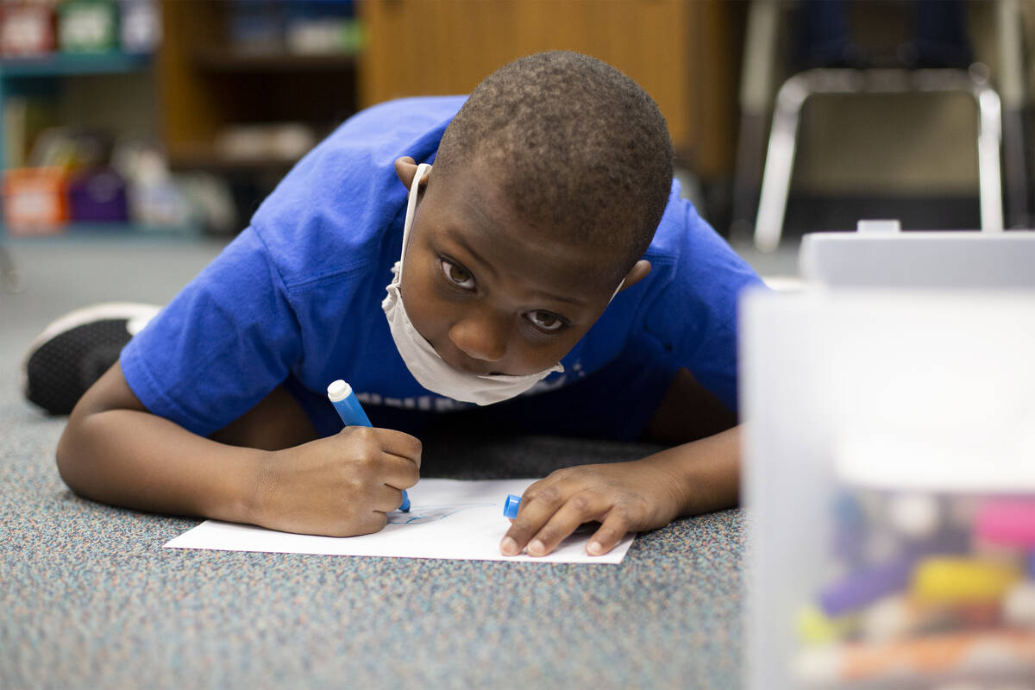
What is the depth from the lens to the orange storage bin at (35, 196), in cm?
362.1
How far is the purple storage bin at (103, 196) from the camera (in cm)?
361.5
